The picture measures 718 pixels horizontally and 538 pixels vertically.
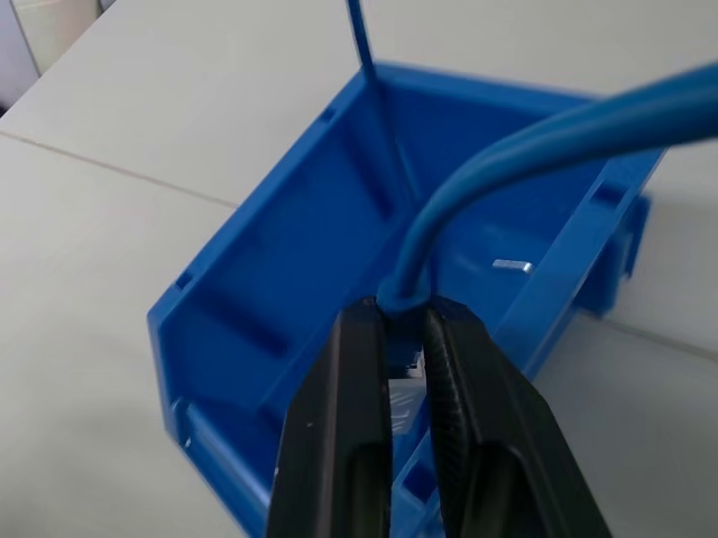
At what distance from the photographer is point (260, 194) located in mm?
201

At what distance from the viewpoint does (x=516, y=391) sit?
0.07m

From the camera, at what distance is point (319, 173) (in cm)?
21.2

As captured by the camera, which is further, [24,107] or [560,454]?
[24,107]

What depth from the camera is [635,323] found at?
0.671 feet

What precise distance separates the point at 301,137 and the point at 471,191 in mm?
159

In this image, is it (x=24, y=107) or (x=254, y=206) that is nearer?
(x=254, y=206)

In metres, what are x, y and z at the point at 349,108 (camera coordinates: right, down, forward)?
(-0.002, -0.077, 0.209)

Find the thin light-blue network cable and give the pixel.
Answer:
(539, 152)

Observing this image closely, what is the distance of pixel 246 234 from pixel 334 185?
5.2 centimetres

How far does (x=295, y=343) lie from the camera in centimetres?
23.8

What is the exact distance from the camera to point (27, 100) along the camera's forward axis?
645 millimetres

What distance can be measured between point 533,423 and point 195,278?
15.8cm

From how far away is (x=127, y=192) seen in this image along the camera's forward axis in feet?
1.36

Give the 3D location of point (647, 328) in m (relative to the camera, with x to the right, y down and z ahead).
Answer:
(0.136, 0.028, 0.202)

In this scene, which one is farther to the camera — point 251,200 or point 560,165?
point 251,200

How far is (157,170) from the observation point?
414 millimetres

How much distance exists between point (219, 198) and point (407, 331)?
303 mm
